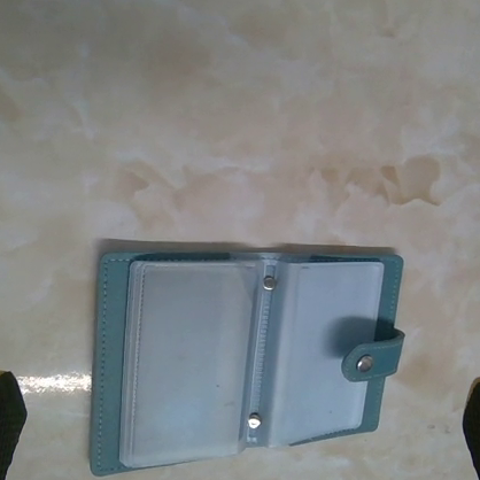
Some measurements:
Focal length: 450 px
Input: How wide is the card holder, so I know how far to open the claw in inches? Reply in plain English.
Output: The real width of the card holder is roughly 4.0 in.
